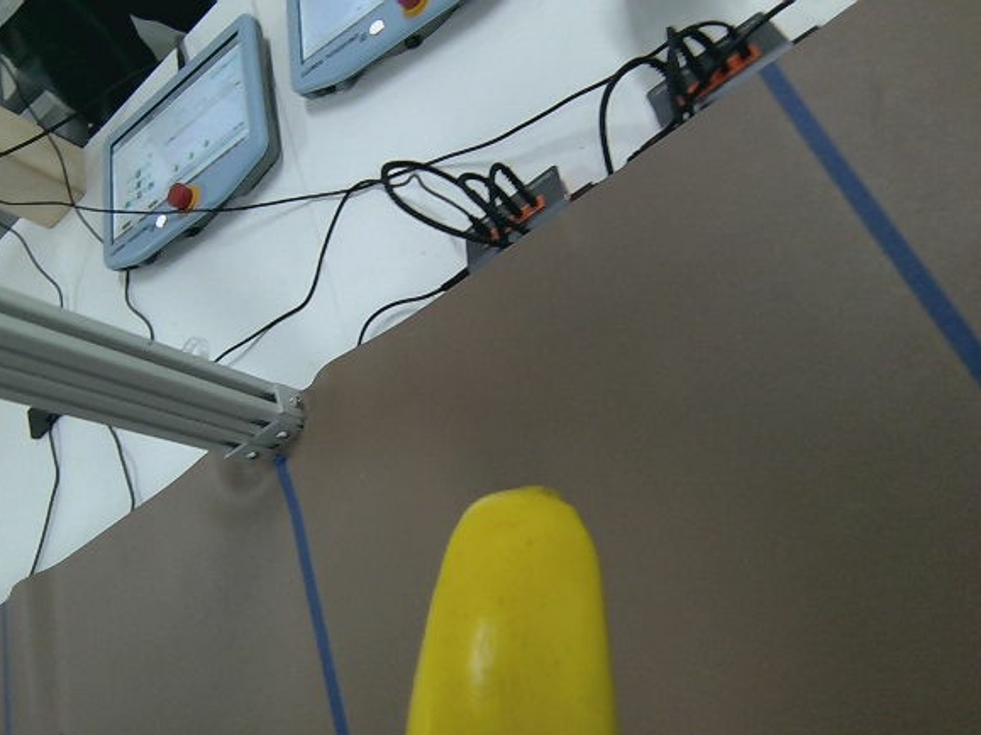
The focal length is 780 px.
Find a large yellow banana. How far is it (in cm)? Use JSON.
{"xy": [512, 715], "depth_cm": 13.5}
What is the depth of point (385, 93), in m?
0.771
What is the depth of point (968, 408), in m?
0.333
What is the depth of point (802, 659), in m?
0.347
